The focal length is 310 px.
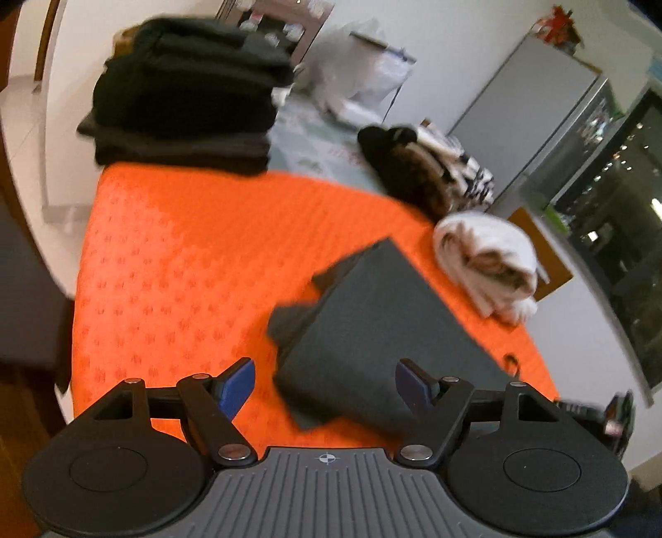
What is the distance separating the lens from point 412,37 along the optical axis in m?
0.938

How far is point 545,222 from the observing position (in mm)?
1596

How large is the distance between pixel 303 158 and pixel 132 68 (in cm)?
38.9

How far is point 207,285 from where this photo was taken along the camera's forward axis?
29.5 cm

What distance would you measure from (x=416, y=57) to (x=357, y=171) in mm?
876

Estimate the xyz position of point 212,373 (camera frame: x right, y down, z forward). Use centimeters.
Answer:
(-9.6, 7.0, 24.2)

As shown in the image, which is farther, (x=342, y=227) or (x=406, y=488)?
(x=342, y=227)

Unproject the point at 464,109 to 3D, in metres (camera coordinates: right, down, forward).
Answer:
(0.754, -0.983, 1.370)

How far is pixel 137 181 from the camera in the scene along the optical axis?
324mm

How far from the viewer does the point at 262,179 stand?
1.498ft

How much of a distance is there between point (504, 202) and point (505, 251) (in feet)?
3.587

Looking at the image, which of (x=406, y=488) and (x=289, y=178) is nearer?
(x=406, y=488)

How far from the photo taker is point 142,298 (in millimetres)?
246

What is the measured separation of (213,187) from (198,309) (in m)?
0.199

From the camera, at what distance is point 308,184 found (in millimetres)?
518

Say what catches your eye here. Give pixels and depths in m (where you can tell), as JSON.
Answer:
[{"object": "orange mat", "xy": [166, 269], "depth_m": 0.278}, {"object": "folded dark grey garment", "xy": [384, 322]}, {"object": "rolled cream garment", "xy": [487, 260], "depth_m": 0.491}]

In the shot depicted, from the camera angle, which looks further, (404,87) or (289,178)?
(404,87)

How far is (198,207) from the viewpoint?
352 mm
